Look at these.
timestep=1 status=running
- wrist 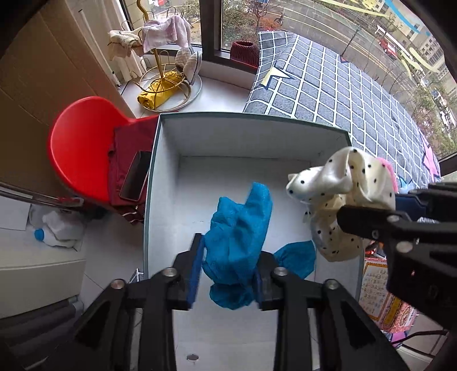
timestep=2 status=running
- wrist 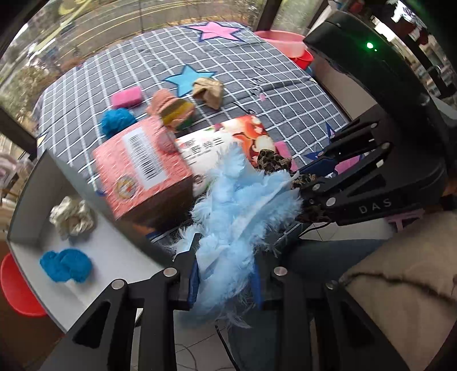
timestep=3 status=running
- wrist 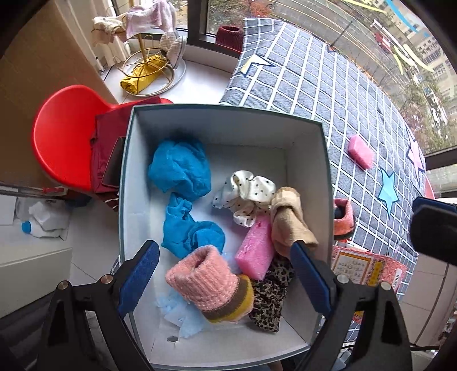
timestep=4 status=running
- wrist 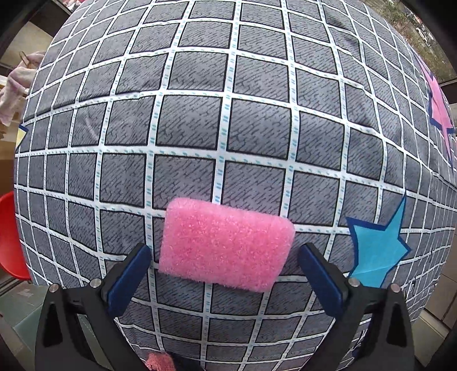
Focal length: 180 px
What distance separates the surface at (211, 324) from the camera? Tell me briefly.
Depth: 0.158 m.
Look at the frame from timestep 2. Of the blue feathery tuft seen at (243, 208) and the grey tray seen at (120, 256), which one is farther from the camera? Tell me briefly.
That's the grey tray.
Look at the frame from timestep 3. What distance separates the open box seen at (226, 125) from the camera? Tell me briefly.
The depth is 0.188 m.
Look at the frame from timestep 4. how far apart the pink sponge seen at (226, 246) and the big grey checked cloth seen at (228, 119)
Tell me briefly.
Straight line: 0.091 m.
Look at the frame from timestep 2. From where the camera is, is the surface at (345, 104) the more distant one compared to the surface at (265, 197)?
yes
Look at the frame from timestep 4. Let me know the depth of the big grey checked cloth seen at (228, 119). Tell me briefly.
0.125 m, roughly.
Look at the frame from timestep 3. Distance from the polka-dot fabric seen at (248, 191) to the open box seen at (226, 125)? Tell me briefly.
I'd say 0.078 m.
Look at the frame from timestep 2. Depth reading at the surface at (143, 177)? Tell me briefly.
Around 0.136 m.
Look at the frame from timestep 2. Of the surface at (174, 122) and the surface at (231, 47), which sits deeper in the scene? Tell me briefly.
Farther: the surface at (231, 47)
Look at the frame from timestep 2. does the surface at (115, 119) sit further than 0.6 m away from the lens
no
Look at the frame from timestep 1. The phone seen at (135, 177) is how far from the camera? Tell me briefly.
Maybe 0.476 m.
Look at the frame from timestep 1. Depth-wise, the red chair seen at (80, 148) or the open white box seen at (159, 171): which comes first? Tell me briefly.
It looks like the open white box is nearer.
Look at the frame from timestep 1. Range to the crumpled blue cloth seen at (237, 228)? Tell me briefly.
I'd say 0.090 m.
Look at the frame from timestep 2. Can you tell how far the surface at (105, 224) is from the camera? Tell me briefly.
It's about 0.249 m away.
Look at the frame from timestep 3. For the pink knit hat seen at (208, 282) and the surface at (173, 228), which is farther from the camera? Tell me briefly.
The surface at (173, 228), it's more distant.
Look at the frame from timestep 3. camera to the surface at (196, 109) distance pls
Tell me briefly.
I'd estimate 0.152 m.
